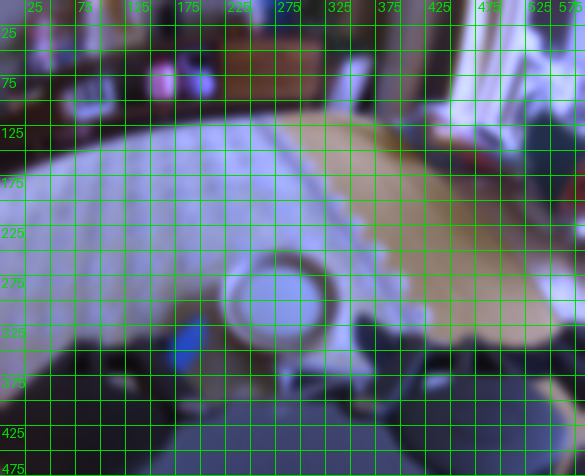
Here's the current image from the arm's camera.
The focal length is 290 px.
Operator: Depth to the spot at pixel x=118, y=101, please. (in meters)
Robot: 1.280
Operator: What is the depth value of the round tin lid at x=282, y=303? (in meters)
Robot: 0.185
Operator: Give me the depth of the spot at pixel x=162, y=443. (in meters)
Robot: 0.041
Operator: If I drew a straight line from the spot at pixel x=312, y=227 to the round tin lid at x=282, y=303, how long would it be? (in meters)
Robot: 0.096
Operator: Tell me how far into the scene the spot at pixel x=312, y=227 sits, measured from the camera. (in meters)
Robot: 0.262
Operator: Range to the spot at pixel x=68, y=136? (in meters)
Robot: 1.256
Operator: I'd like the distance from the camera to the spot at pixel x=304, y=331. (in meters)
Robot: 0.172
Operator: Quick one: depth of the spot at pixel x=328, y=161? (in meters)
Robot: 0.346
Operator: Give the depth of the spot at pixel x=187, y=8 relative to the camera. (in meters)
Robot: 1.155
